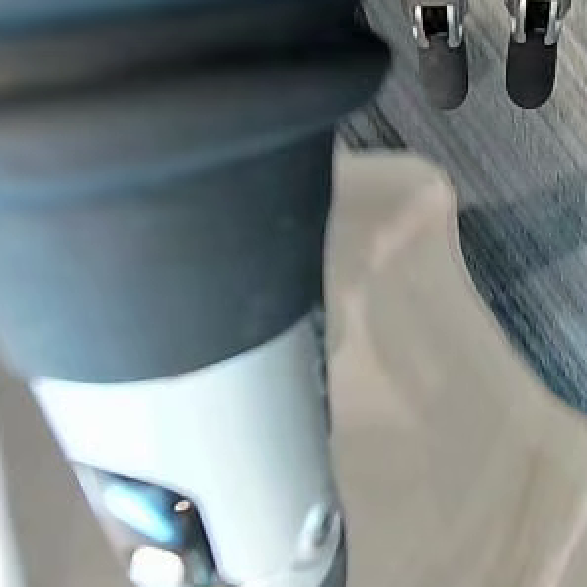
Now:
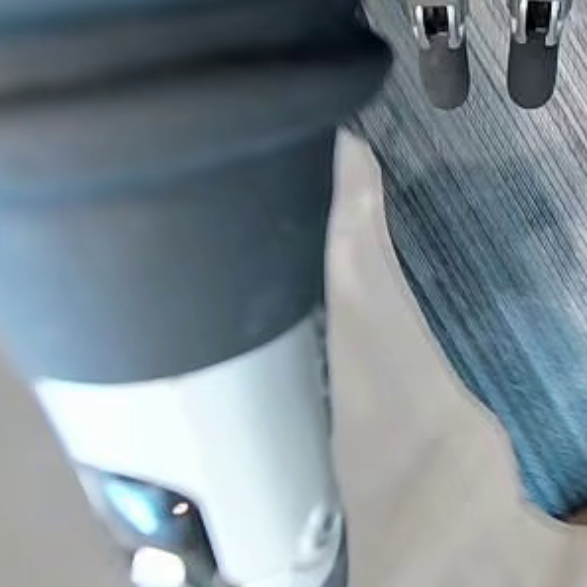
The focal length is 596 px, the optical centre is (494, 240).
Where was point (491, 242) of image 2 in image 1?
[544, 260]
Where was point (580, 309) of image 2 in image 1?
out of view
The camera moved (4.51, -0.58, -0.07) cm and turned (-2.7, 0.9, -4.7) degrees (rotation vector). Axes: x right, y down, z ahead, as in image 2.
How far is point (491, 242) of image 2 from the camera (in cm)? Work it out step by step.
Same point in image 1: (544, 260)
Lens distortion: small
Corrected for the turn = (544, 260) rotated by (2.7, -0.9, 4.7) degrees = (534, 236)
Shift in x = 534 - 491 = 43 px
Pixels from centre = 534 - 494 = 40 px
Depth = (focal length · move right - pixels from centre · move ahead) / shift = (596 · 4.51 - 40 · (-0.07)) / 43 = (2687.96 - (-2.8)) / 43 = 2690.76 / 43 = 62.6 cm
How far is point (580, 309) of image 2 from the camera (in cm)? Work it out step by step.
Same point in image 1: out of view, so can't triangulate
Depth ≈ 61.0 cm
